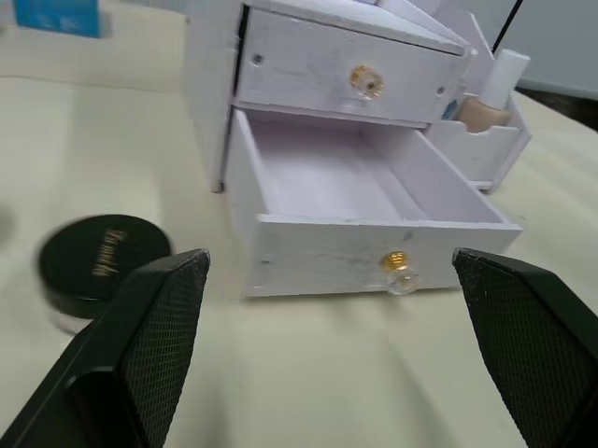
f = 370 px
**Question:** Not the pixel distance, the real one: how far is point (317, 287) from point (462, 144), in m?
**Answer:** About 0.216 meters.

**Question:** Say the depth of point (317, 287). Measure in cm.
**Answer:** Estimated at 19.6 centimeters.

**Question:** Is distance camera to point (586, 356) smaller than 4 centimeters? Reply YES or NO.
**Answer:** NO

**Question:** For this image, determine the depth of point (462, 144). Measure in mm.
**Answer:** The depth is 326 millimeters.

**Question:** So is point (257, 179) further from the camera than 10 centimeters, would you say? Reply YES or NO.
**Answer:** YES

